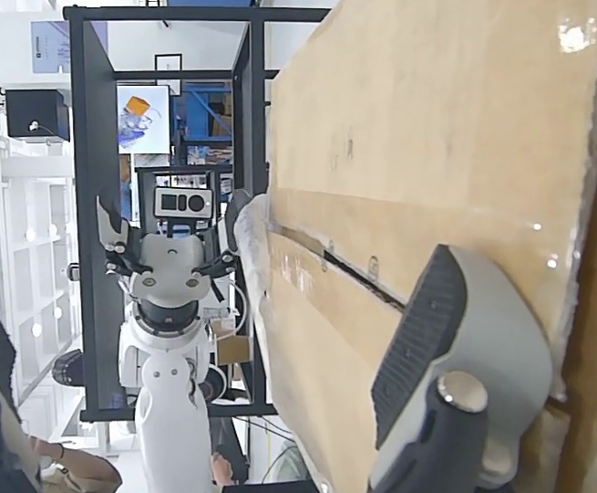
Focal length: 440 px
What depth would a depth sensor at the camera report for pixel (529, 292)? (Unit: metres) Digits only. 0.091
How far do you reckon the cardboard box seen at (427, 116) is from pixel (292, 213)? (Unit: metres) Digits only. 0.160
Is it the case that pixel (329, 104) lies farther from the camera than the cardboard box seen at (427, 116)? yes
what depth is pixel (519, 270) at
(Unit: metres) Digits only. 0.094
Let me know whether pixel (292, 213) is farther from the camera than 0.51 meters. no
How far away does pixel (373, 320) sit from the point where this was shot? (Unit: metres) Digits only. 0.171
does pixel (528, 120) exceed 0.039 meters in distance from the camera yes
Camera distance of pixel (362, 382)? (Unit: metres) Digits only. 0.181
